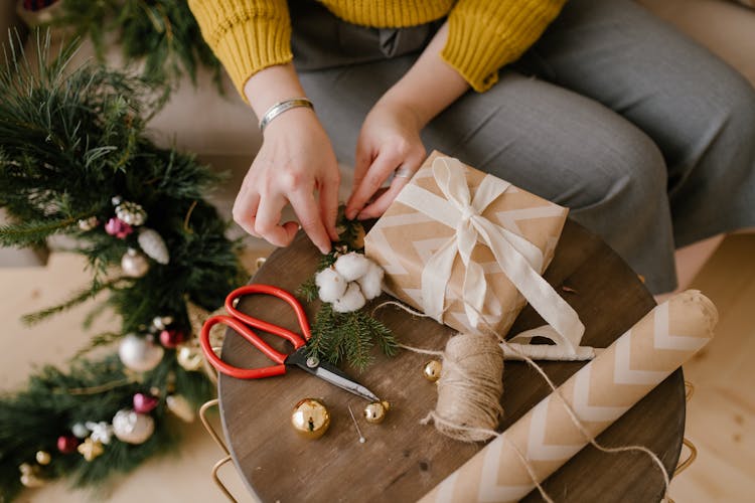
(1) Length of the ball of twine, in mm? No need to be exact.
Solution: 94
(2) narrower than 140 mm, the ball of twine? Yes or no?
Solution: Yes
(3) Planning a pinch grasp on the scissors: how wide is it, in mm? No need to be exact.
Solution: 84
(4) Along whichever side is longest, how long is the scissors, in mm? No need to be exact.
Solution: 181
